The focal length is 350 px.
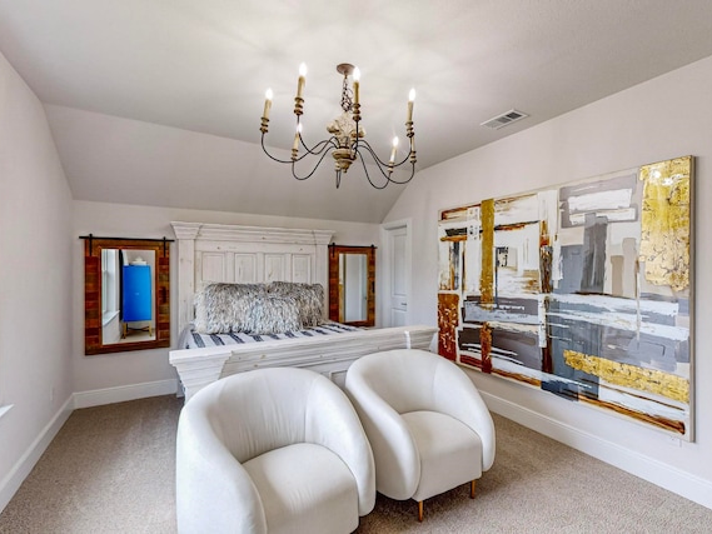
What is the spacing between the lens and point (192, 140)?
10.4ft

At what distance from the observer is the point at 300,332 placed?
3.44 m

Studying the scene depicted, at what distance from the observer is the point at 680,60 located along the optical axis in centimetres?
211

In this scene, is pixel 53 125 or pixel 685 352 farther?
pixel 53 125

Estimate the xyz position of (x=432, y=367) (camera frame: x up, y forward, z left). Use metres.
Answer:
(-0.70, 2.43, -0.53)

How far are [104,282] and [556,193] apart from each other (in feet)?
14.0

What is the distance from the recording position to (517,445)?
9.01ft

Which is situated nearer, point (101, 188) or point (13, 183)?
point (13, 183)

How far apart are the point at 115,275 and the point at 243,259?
129cm

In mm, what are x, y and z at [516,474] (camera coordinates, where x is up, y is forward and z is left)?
(-1391, 2349, -1071)

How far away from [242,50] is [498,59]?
1.49 m

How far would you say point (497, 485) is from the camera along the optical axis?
7.27 ft

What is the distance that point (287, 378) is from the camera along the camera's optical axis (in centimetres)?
197

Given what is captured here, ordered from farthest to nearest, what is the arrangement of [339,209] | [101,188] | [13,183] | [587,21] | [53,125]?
[339,209]
[101,188]
[53,125]
[13,183]
[587,21]

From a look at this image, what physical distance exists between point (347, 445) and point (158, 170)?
308 centimetres

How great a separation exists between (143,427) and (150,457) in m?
0.58

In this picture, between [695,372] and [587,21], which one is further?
[695,372]

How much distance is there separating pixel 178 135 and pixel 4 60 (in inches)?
46.9

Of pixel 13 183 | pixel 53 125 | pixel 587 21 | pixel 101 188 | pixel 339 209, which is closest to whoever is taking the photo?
pixel 587 21

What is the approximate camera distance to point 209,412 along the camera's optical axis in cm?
166

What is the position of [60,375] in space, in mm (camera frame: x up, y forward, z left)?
(-946, 2965, 2567)

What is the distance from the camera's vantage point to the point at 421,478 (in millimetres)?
1827

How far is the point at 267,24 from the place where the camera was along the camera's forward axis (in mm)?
1754
